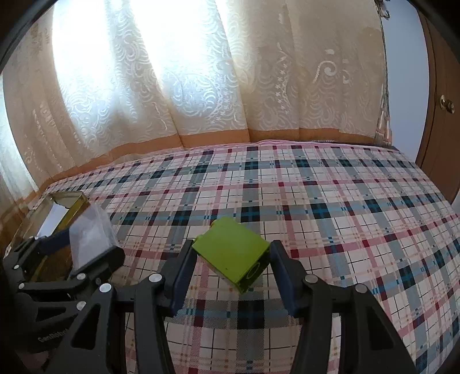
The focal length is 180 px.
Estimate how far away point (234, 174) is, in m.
0.27
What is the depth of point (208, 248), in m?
0.10
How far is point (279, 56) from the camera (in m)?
0.22
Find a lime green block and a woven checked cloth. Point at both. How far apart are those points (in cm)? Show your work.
Lime green block: at (235, 252), depth: about 9.8 cm
Woven checked cloth: at (358, 213), depth: about 17.5 cm
Difference across the image: about 15.3 cm
Depth difference = 17.5 - 9.8 = 7.7 cm
Straight-line distance = sqrt(difference across the image^2 + depth difference^2) = sqrt(15.3^2 + 7.7^2) = 17.1 cm
